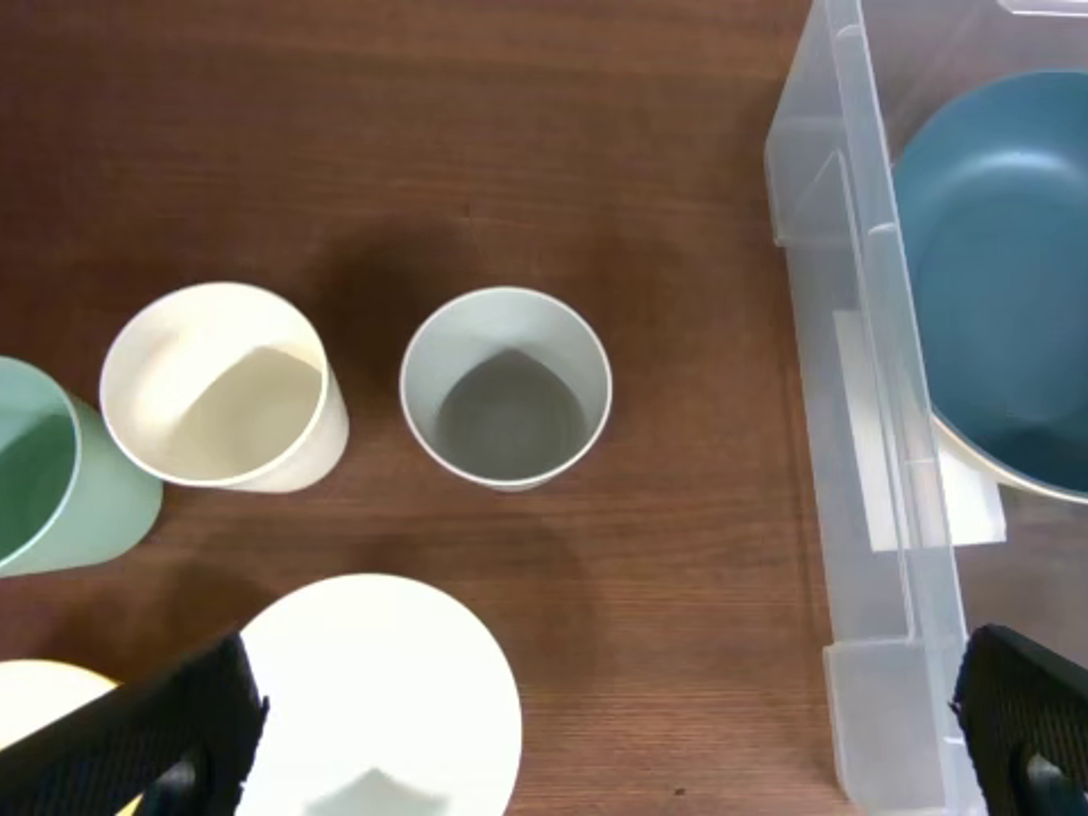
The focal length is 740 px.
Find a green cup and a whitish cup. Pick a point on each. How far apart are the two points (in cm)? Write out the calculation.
Green cup: at (21, 497), depth ≈ 31.0 cm
Whitish cup: at (223, 409), depth ≈ 32.6 cm
Gap across the image ≈ 8.7 cm
Depth gap = 32.6 - 31.0 = 1.6 cm
Straight-line distance = sqrt(gap across the image^2 + depth gap^2) = sqrt(8.7^2 + 1.6^2) = 8.8 cm
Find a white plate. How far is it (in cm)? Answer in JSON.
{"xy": [379, 667], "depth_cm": 31.0}
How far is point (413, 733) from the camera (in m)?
0.309
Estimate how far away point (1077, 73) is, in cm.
35.0
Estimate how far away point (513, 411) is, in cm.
35.5
